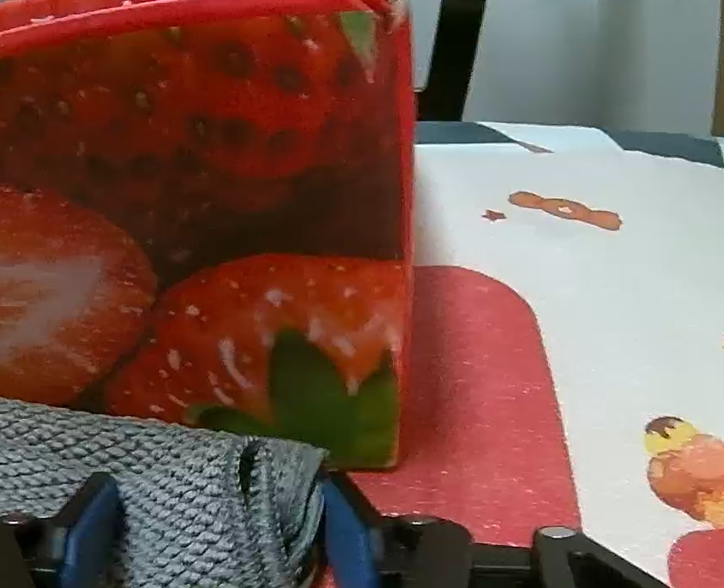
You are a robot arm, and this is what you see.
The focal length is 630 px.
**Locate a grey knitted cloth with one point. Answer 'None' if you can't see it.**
(9, 455)

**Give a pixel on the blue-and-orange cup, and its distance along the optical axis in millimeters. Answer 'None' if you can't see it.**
None

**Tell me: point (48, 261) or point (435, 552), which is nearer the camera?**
point (435, 552)

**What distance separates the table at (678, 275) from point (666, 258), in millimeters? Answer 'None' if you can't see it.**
15

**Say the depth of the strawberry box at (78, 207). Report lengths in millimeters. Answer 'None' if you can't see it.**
134

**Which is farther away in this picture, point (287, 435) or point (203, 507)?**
point (287, 435)

